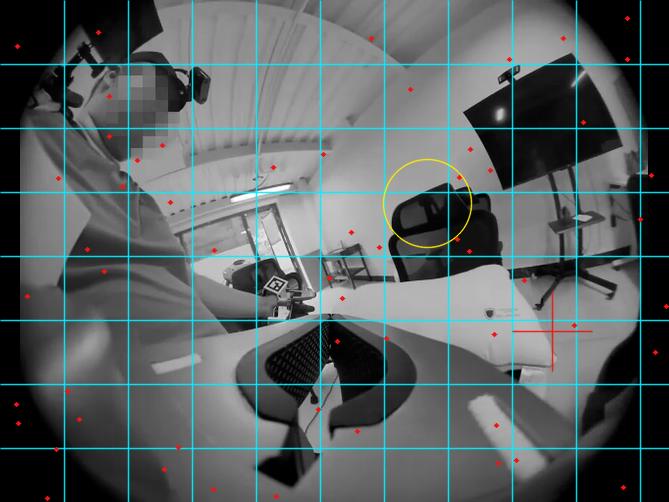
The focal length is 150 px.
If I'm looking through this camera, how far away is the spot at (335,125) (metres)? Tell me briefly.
Estimated at 2.12 m.
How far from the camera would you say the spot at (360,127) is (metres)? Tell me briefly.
It's about 1.93 m away.
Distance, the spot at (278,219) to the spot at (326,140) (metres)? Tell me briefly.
It comes to 2.32 m.
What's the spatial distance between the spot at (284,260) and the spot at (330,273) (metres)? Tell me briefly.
1.30 m or so.
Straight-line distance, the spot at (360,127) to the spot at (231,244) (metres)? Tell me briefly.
Roughly 3.71 m.
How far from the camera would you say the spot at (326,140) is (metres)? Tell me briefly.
2.49 m.
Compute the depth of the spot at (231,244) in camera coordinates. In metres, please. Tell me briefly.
Close to 3.25 m.
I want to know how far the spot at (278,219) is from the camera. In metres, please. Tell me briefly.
Estimated at 3.86 m.
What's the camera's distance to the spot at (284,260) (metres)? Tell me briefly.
Roughly 3.90 m.
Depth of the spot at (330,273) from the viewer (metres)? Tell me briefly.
Depth: 3.74 m.
